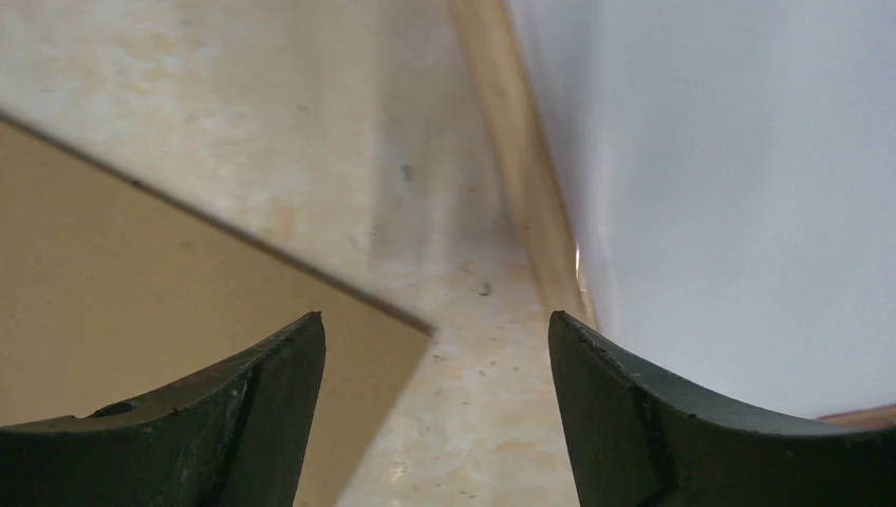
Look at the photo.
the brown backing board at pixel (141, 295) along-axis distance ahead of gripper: 3.9 centimeters
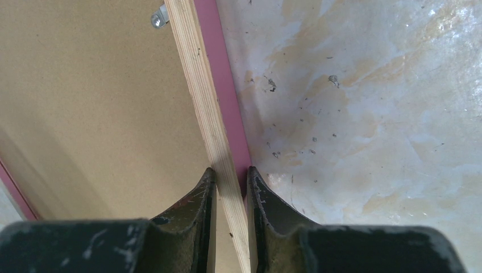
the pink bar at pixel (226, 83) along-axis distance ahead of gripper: 2.3 centimeters
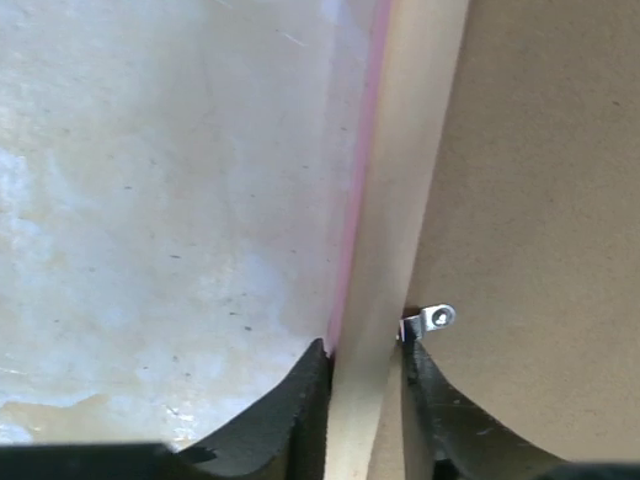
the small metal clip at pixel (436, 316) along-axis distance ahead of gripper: 1.0 centimeters
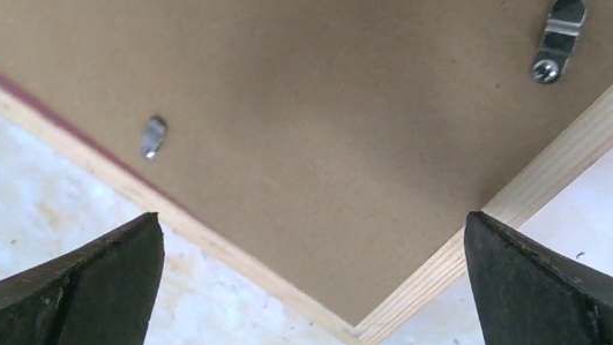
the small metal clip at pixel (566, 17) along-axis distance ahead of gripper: 2.2 centimeters
